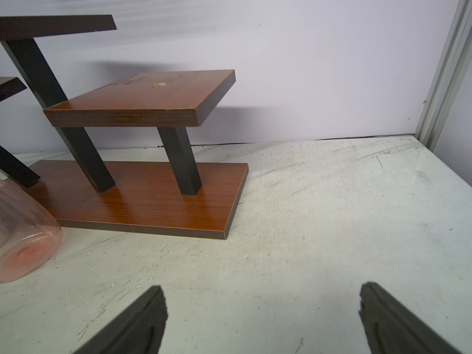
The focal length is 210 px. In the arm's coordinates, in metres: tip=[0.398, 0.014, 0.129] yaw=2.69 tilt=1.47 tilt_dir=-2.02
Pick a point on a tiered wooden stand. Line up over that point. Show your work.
Tiered wooden stand: at (137, 189)
Spot straight below the gripper: below the picture
Gap right in the picture ~ -0.224 m
Gap up in the picture ~ 0.235 m
Picture right, in the arm's axes = (cos(yaw), sin(yaw)) = (cos(2.69), sin(2.69)) = (-0.900, 0.436)
Picture up, in the arm's axes = (-sin(yaw), cos(yaw)) = (-0.436, -0.900)
Move = gap right * picture right + gap up * picture up = -0.224 * (-0.900, 0.436) + 0.235 * (-0.436, -0.900) = (0.099, -0.309) m
Target = tip + move = (0.398, 0.014) + (0.099, -0.309) = (0.497, -0.295) m
Distance to move = sqrt(0.099**2 + (-0.309)**2) = 0.324 m
Lined up to begin with (within 0.02 m)? 0.324 >= 0.02, so no
